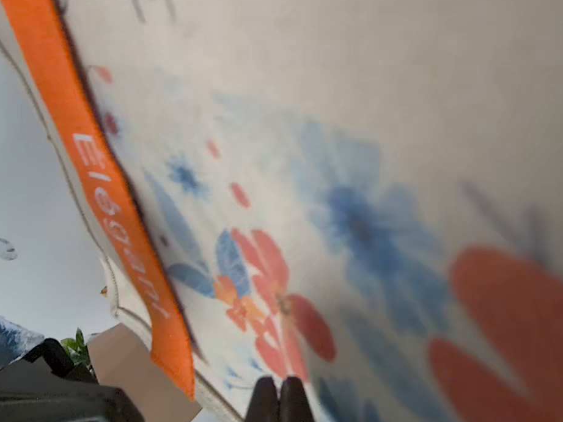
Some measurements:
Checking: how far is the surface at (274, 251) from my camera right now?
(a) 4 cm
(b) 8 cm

b

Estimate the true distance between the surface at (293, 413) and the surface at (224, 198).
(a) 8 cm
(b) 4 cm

b

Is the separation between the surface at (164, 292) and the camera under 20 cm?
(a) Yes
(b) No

a

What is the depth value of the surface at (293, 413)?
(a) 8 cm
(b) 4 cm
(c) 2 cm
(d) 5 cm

a

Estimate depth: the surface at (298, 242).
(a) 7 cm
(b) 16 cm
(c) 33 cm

a

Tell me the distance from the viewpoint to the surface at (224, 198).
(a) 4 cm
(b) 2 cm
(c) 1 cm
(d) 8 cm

d

